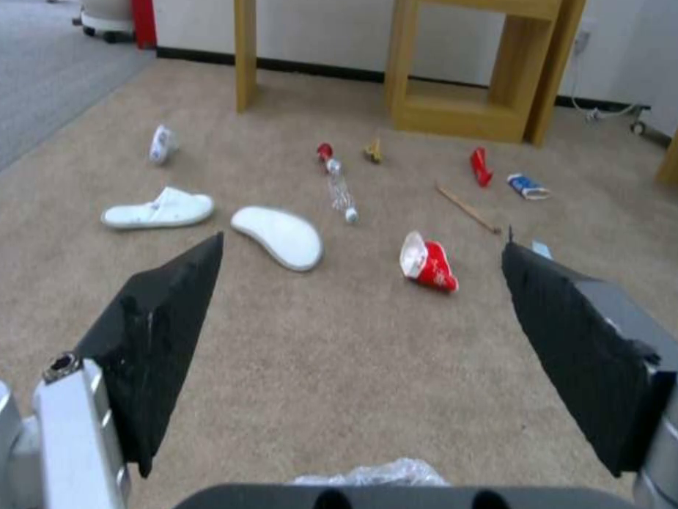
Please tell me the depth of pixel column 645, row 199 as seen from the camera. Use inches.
About 51.8in.

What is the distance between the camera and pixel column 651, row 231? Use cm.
About 114.0cm.

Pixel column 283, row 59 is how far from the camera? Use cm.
About 200.3cm.

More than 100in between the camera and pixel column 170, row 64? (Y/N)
N.

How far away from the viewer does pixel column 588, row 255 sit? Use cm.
About 99.6cm.

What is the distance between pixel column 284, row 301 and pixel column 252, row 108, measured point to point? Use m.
About 0.996m.

